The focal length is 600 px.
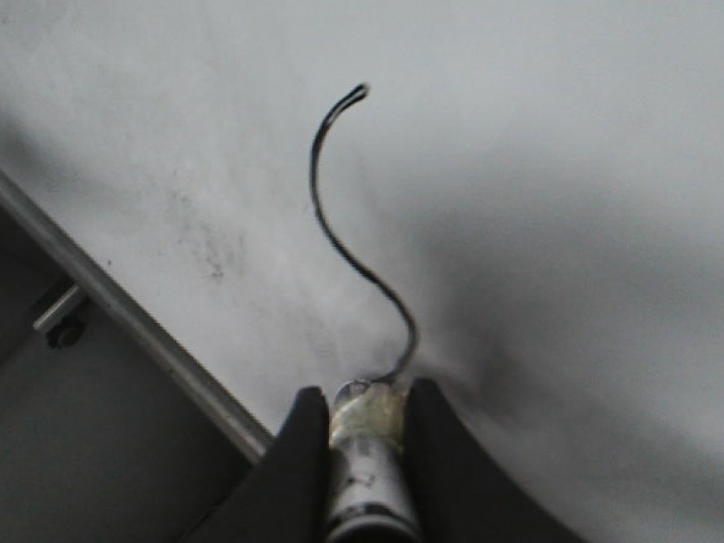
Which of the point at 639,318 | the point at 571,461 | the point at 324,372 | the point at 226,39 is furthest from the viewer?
the point at 324,372

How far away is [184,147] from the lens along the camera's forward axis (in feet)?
0.709

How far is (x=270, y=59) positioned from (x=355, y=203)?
5.0 centimetres

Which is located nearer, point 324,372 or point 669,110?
point 669,110

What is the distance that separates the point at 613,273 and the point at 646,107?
0.122ft

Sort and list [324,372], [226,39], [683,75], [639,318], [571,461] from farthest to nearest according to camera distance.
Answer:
[324,372] → [226,39] → [571,461] → [639,318] → [683,75]

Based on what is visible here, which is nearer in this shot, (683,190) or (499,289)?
(683,190)

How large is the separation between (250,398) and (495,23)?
0.560 feet

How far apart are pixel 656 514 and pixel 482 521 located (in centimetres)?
10.6

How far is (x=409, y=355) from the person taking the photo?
184 mm

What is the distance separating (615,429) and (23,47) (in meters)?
0.275

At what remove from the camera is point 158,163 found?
22.9 centimetres

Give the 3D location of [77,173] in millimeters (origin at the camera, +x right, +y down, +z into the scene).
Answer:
(-128, -44, 270)

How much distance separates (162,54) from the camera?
0.677 ft

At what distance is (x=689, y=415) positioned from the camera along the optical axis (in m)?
0.138

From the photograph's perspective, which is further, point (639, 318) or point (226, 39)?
point (226, 39)

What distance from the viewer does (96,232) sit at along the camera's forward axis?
0.279 meters

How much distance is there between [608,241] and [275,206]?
0.346 feet

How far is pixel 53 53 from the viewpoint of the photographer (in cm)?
24.8

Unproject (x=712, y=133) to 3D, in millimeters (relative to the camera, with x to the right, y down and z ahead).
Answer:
(68, -27, 117)

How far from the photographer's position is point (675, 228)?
0.126 metres

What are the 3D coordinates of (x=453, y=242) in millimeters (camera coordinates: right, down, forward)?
(25, -8, 161)

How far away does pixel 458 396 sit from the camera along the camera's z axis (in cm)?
17.8
